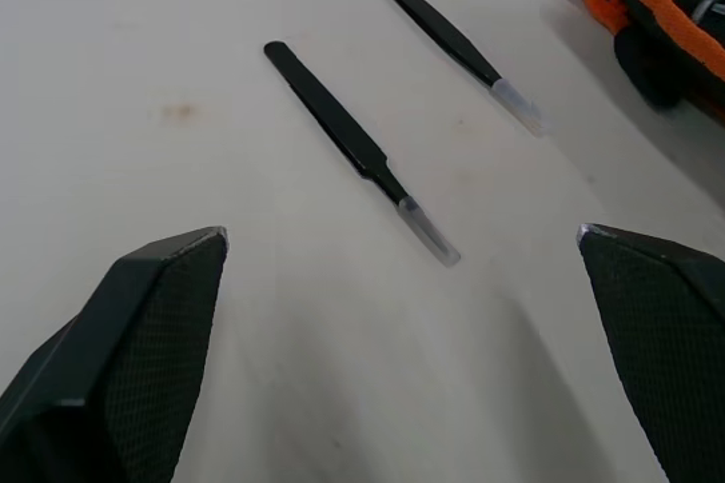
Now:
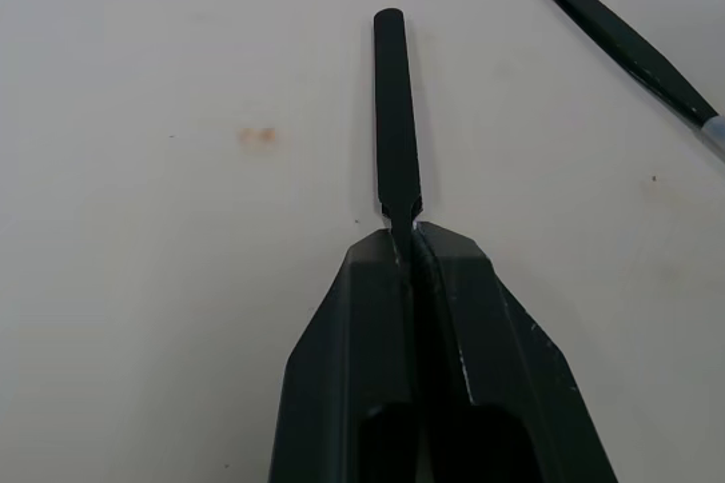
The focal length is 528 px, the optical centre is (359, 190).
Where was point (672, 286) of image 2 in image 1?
[466, 186]
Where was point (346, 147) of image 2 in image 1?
[245, 116]
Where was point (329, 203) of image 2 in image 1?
[235, 154]
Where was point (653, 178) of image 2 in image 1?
[459, 121]
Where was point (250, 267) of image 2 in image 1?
[182, 199]
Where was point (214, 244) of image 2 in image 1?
[154, 188]
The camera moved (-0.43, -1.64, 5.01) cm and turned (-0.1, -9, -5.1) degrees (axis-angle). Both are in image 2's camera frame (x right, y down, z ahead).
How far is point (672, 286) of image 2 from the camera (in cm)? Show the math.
Same point in image 1: (466, 186)
Lens distortion: small
Corrected for the turn = (466, 186) rotated by (0.1, 9, 5.1) degrees = (556, 199)
Shift in x = 556 - 672 = -116 px
Pixels from centre = 556 - 359 = 197 px
Depth = (focal length × move right - pixels from centre × move ahead) / shift = (528 × (-0.43) - 197 × 5.01) / (-116) = (-227.04 - 986.97) / (-116) = -1214.01 / (-116) = 10.5 cm
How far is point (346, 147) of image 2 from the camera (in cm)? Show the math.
Same point in image 1: (245, 116)
Lens distortion: small
Corrected for the turn = (245, 116) rotated by (0.1, 9, 5.1) degrees = (336, 111)
Shift in y = 111 - 147 = -36 px
Pixels from centre = 111 - 190 = -79 px
Depth = (focal length × move down - pixels from centre × move ahead) / shift = (528 × (-1.64) - (-79) × 5.01) / (-36) = (-865.92 - (-395.79)) / (-36) = -470.13 / (-36) = 13.1 cm
